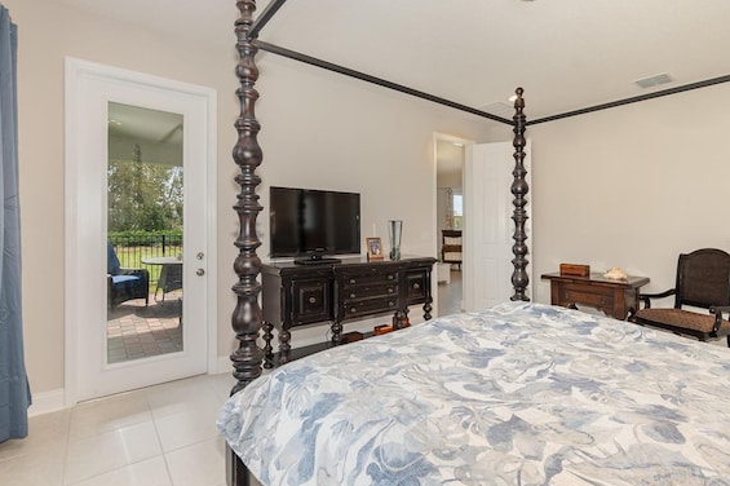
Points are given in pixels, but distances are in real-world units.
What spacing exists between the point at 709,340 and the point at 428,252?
256 cm

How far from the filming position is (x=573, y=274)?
3.96 m

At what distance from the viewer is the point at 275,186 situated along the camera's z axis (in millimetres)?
3271

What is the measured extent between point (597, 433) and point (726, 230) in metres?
3.84

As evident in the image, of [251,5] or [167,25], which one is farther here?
[167,25]

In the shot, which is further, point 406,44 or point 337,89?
point 337,89

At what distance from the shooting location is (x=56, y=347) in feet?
8.11

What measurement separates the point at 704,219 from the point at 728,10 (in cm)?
189

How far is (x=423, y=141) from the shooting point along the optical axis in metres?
4.48

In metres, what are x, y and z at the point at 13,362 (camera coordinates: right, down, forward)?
(-1.90, 0.64, 2.02)

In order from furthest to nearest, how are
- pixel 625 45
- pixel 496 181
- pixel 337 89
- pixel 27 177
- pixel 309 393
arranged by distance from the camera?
pixel 496 181
pixel 337 89
pixel 625 45
pixel 27 177
pixel 309 393

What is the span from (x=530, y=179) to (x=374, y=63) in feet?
8.44

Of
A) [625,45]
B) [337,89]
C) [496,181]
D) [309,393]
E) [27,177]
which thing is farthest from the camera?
[496,181]

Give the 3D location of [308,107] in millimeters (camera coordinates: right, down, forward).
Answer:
(-533, -1265, 3544)

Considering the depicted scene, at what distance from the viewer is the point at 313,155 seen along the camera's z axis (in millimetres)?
3586

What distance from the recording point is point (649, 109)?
3930 millimetres

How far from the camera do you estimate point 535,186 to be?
4.87 m

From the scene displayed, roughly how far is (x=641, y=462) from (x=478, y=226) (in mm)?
4343

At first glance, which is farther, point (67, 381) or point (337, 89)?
point (337, 89)

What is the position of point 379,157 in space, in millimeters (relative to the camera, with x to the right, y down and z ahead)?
(151, -924, 4081)

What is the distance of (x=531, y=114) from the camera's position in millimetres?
4574

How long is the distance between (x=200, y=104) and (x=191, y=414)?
7.56 ft

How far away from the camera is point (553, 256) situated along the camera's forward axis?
4729 mm
